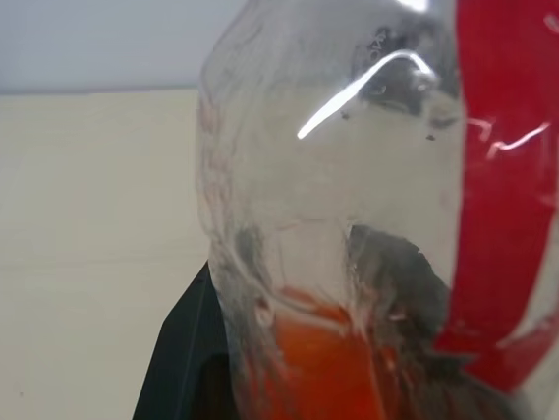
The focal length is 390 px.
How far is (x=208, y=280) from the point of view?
2.87 inches

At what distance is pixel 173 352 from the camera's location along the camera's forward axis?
0.06 metres

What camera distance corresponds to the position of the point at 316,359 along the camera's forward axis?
2.36 inches

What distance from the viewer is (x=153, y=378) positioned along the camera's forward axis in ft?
0.20

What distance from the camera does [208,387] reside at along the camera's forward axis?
59 mm

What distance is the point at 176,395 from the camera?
0.06 meters

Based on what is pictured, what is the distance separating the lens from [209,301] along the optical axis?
68 mm

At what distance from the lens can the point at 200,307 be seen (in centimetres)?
6.7

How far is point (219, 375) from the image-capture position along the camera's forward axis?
6.2 cm
